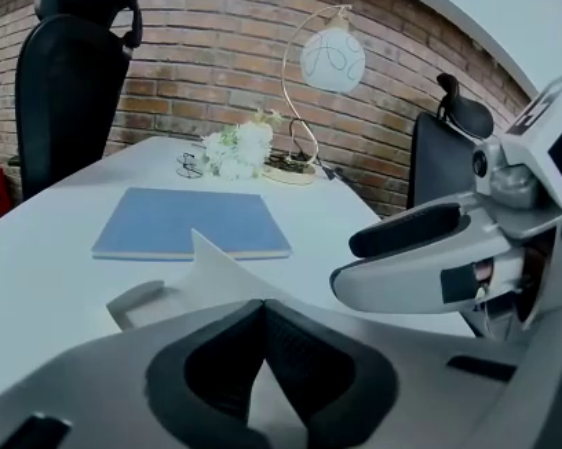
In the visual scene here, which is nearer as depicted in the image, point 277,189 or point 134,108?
point 277,189

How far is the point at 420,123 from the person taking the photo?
1.627 ft

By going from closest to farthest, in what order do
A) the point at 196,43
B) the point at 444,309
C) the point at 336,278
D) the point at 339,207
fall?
1. the point at 444,309
2. the point at 336,278
3. the point at 339,207
4. the point at 196,43

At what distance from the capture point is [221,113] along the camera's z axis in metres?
0.605

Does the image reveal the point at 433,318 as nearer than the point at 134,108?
Yes

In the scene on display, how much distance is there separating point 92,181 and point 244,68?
0.544 meters

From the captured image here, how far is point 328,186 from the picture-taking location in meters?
0.504

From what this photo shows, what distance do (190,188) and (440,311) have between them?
35.3 centimetres

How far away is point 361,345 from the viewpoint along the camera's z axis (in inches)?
2.66

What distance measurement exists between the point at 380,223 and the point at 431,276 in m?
0.097

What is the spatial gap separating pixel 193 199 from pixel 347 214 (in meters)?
0.274

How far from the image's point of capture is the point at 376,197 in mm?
850

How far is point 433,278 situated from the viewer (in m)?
0.087

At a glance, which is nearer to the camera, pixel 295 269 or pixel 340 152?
pixel 295 269

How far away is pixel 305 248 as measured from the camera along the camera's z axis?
0.268 m

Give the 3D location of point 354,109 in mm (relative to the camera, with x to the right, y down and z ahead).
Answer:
(266, -399, 648)

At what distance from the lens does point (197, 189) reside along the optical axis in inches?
13.20

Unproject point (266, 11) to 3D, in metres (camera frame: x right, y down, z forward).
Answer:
(-0.032, -0.650, 0.446)

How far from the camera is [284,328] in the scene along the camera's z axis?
0.090 m

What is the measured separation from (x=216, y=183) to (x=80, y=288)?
0.280 m

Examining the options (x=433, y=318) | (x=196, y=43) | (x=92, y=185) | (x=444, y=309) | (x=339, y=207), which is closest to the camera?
(x=444, y=309)

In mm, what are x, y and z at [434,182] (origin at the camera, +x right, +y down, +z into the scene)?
(463, -115, 545)

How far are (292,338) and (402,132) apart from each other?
0.881 metres
